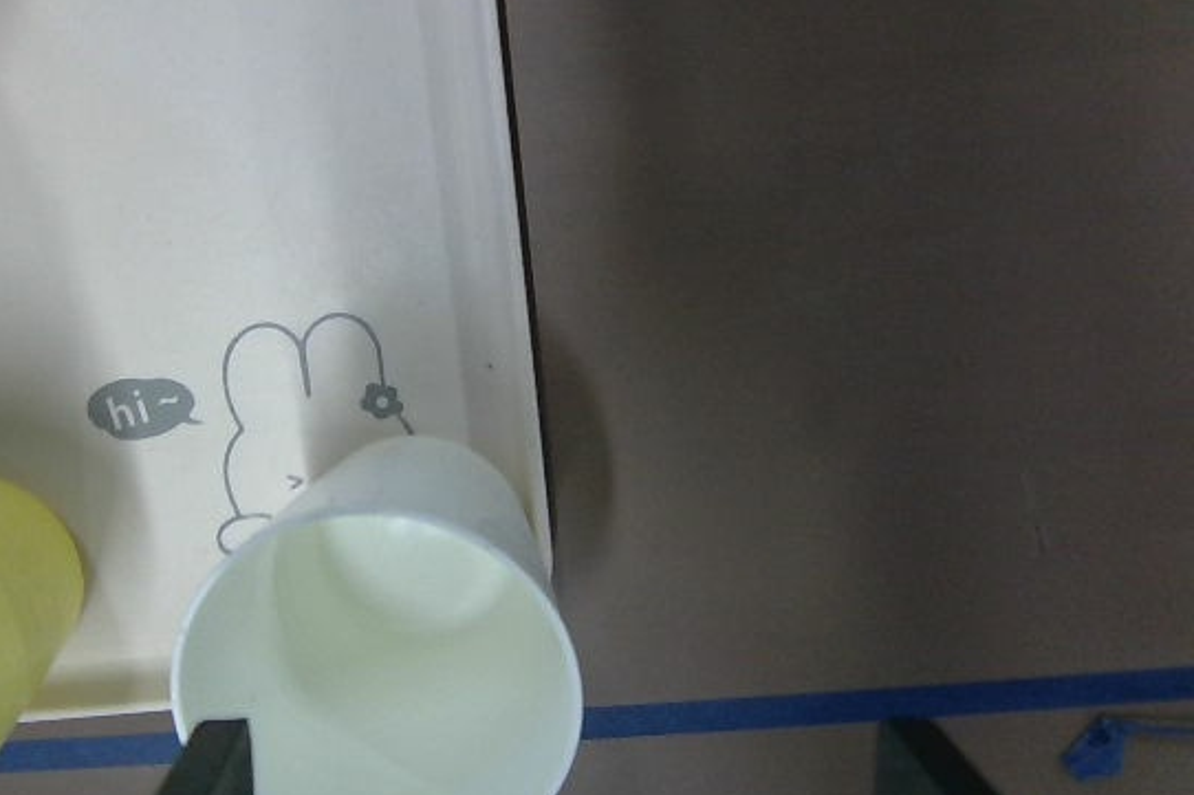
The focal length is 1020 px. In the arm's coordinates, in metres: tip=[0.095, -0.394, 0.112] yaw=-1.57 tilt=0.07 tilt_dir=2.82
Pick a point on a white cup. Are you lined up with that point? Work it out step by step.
White cup: at (384, 633)
Spot straight below the gripper: (566, 655)
Gap right in the image ≈ -0.046 m
Gap up in the image ≈ -0.033 m (measured parallel to the ground, though from here the point appears above the landing spot)
Image right, in the arm's axes = (cos(yaw), sin(yaw)) = (cos(-1.57), sin(-1.57)) = (0.001, -1.000)
Image up, in the arm's axes = (-sin(yaw), cos(yaw)) = (1.000, 0.001)
Move = gap right × image right + gap up × image up = -0.046 × (0.001, -1.000) + (-0.033) × (1.000, 0.001) = (-0.033, 0.046) m
New position = tip + move = (0.095, -0.394) + (-0.033, 0.046) = (0.062, -0.348) m
Distance to move = √((-0.033)² + 0.046²) = 0.057 m
Lined up (within 0.02 m)? 0.057 ≥ 0.02, so no
